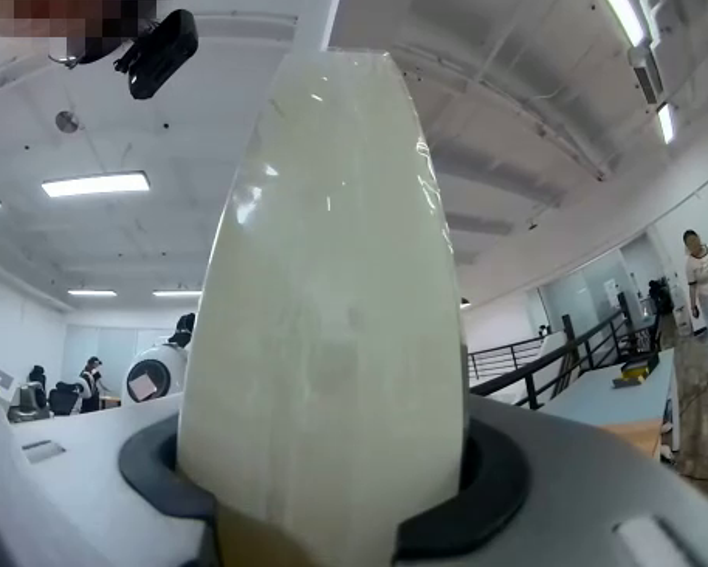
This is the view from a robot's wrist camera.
1. So how far away from us is the surface at <491, 383> in this picture?
A: 4.5 feet
B: 2.1 feet
C: 9.4 feet
D: 19.8 feet
A
2. Which has the lower depth value, the surface at <189, 172> or the surface at <171, 243>?
A: the surface at <171, 243>
B: the surface at <189, 172>
B
3. Out of the surface at <457, 106> and the surface at <513, 315>, which one is the farther away?
A: the surface at <457, 106>
B: the surface at <513, 315>
B
4. So how far away from us is the surface at <194, 79> in this picture?
A: 4.5 feet
B: 8.8 feet
C: 17.2 feet
A
5. What's the distance to the surface at <216, 206> from the camera position?
A: 5.0 feet
B: 7.1 feet
C: 10.0 feet
C
6. What is the true 3D distance from the surface at <513, 315> to the surface at <194, 79>?
A: 13.3 feet
B: 24.3 feet
C: 44.4 feet
D: 7.3 feet
B
7. dist the surface at <216, 206> to the surface at <189, 172>?
A: 1.3 feet
B: 0.6 feet
C: 2.4 feet
D: 0.3 feet
C
